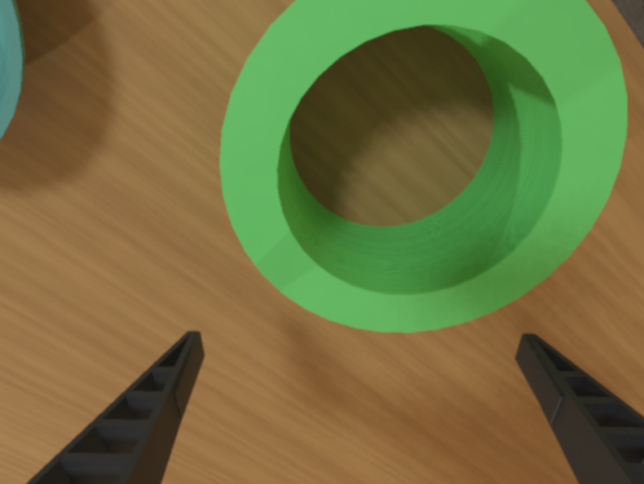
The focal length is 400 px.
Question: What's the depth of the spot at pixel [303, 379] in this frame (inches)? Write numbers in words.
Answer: eight inches

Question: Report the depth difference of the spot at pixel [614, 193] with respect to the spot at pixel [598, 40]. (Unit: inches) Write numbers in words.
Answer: three inches

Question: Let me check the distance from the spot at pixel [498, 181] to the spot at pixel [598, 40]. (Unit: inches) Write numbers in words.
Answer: two inches

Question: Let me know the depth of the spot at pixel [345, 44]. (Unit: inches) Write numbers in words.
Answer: four inches

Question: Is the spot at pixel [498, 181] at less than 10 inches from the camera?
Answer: yes

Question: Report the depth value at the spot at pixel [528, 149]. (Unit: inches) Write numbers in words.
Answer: five inches

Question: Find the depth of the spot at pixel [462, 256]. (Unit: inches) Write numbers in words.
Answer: five inches

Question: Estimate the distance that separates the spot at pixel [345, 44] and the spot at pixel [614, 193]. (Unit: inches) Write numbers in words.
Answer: five inches

